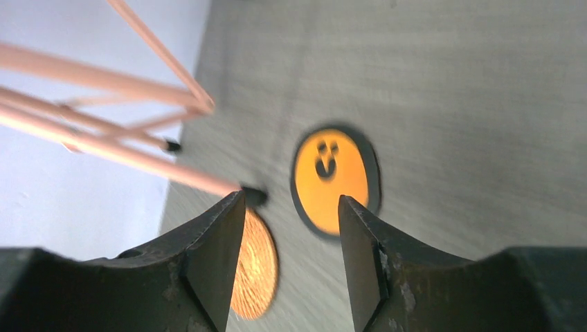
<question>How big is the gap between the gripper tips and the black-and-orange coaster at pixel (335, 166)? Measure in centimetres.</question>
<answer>7.7 cm</answer>
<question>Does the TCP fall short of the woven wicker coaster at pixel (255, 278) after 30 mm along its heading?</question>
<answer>No</answer>
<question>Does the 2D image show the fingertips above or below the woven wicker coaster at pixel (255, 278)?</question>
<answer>Above</answer>
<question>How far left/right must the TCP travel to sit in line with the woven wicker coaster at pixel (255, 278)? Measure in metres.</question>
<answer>0.033 m left</answer>
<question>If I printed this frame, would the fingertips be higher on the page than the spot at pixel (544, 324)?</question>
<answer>Yes</answer>
